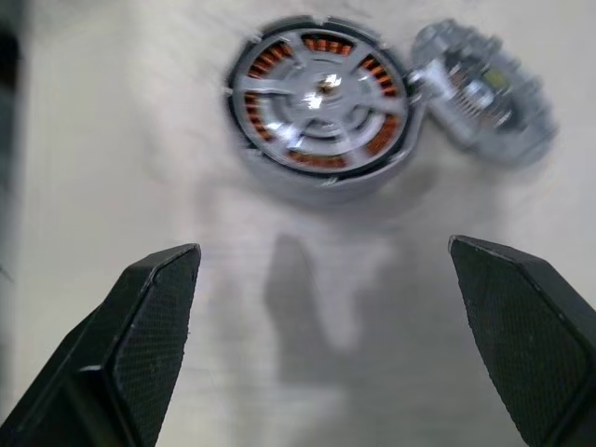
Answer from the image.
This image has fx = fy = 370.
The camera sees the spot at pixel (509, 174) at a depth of 202 millimeters.
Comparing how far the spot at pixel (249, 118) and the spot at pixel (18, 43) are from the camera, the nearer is the spot at pixel (249, 118).
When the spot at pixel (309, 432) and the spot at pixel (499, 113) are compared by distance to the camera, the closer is the spot at pixel (309, 432).
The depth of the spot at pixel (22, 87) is 211 millimeters.
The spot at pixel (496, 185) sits 199 millimeters from the camera.
